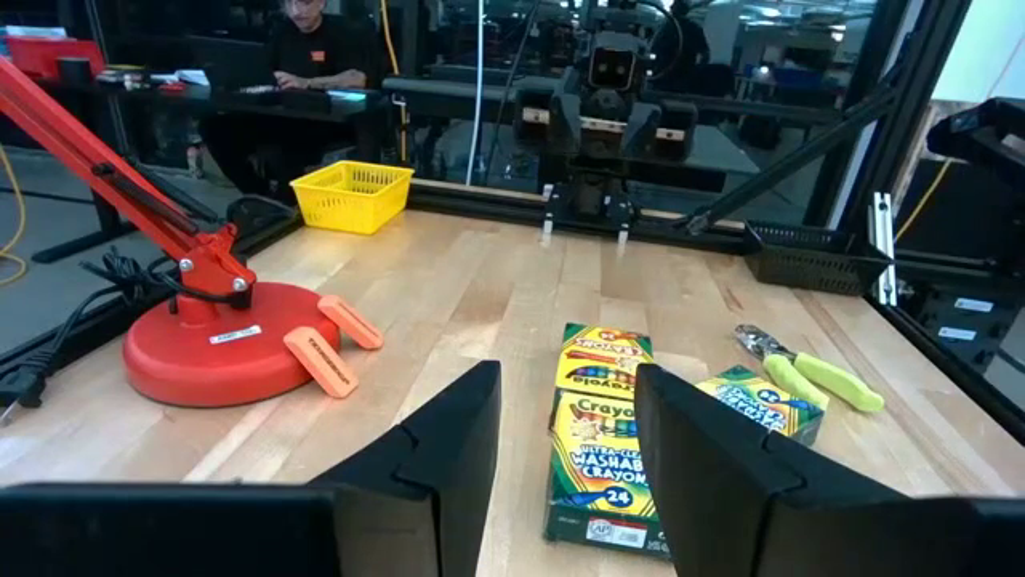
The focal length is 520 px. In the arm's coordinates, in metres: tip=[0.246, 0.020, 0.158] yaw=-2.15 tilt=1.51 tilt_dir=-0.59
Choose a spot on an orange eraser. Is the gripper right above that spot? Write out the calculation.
Orange eraser: at (308, 345)
Going straight down, the gripper lands: below the picture
Error right in the picture ≈ -0.143 m
Error up in the picture ≈ 0.227 m
Picture right, in the arm's axes = (cos(yaw), sin(yaw)) = (cos(-2.15), sin(-2.15)) = (-0.547, -0.837)
Picture up, in the arm's axes = (-sin(yaw), cos(yaw)) = (0.837, -0.547)
Move = error right × picture right + error up × picture up = -0.143 × (-0.547, -0.837) + 0.227 × (0.837, -0.547) = (0.268, -0.004) m
Goal = tip + move = (0.246, 0.020) + (0.268, -0.004) = (0.514, 0.016) m
Distance to move = √(0.268² + (-0.004)²) = 0.268 m
Lined up (within 0.02 m)? 0.268 ≥ 0.02, so no
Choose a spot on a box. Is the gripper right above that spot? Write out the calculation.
Box: at (785, 414)
Going straight down, the gripper lands: below the picture
Error right in the picture ≈ 0.197 m
Error up in the picture ≈ 0.205 m
Picture right, in the arm's axes = (cos(yaw), sin(yaw)) = (cos(-2.15), sin(-2.15)) = (-0.547, -0.837)
Picture up, in the arm's axes = (-sin(yaw), cos(yaw)) = (0.837, -0.547)
Move = error right × picture right + error up × picture up = 0.197 × (-0.547, -0.837) + 0.205 × (0.837, -0.547) = (0.064, -0.277) m
Goal = tip + move = (0.246, 0.020) + (0.064, -0.277) = (0.310, -0.257) m
Distance to move = √(0.064² + (-0.277)²) = 0.284 m
Lined up (within 0.02 m)? 0.284 ≥ 0.02, so no
